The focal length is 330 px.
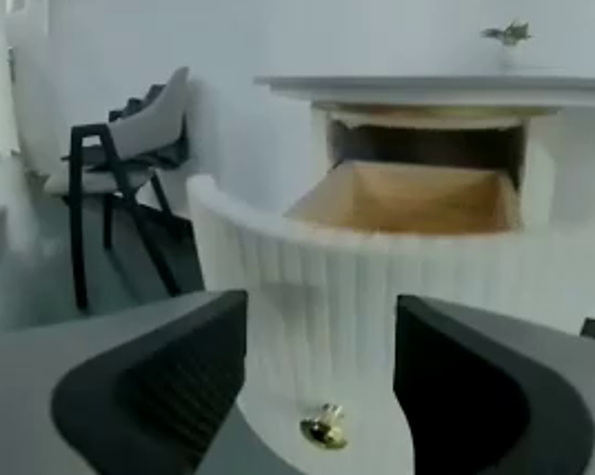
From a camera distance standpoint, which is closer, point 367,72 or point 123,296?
point 367,72

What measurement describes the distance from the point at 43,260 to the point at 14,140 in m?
2.58

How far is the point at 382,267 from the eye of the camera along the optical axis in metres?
0.13

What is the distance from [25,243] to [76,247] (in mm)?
820

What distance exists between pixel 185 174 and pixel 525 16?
131.9 cm

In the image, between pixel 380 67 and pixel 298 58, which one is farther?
pixel 298 58

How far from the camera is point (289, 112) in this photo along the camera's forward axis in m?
0.98

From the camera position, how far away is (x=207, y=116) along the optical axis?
1.18 meters

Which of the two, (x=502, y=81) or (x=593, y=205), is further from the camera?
(x=593, y=205)

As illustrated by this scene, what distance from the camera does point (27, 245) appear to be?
58.52 inches

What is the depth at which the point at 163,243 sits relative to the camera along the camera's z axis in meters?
1.51

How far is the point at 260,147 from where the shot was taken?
110.0 cm

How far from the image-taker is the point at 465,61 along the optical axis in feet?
2.15

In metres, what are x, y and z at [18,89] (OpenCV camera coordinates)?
(-2.587, -1.143, 2.397)

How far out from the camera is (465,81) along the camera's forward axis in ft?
0.73

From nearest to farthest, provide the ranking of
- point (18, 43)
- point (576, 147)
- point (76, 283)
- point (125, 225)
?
point (576, 147)
point (76, 283)
point (125, 225)
point (18, 43)

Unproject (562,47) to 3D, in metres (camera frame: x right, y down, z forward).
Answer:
(0.592, -0.380, 0.526)

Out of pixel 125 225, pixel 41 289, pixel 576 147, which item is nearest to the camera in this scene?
pixel 576 147

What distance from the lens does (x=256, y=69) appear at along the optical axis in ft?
3.20

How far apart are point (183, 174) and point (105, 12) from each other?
947mm

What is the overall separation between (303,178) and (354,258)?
3.097 feet

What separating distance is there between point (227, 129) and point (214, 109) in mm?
94

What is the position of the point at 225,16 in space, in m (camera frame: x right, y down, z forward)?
(-0.260, -0.722, 0.949)
